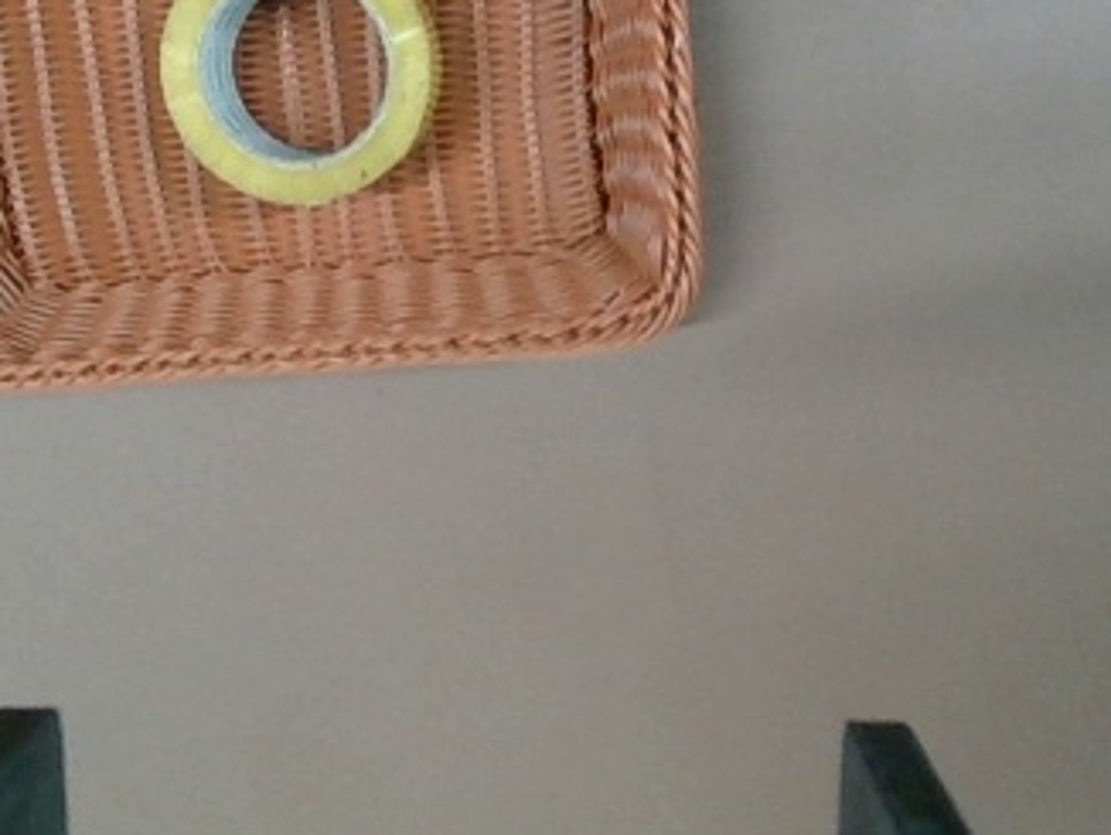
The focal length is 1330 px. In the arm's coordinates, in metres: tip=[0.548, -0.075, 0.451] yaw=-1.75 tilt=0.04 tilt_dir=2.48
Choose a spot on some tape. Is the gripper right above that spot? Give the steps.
Tape: at (206, 22)
Where the gripper would land: (534, 322)
Error right in the image ≈ -0.131 m
Error up in the image ≈ 0.128 m
Image right, in the arm's axes = (cos(yaw), sin(yaw)) = (cos(-1.75), sin(-1.75)) = (-0.178, -0.984)
Image up, in the arm's axes = (-sin(yaw), cos(yaw)) = (0.984, -0.178)
Move = error right × image right + error up × image up = -0.131 × (-0.178, -0.984) + 0.128 × (0.984, -0.178) = (0.149, 0.106) m
Target = tip + move = (0.548, -0.075) + (0.149, 0.106) = (0.697, 0.031) m
Length of the move = √(0.149² + 0.106²) = 0.183 m
Lined up (within 0.02 m)? 0.183 ≥ 0.02, so no
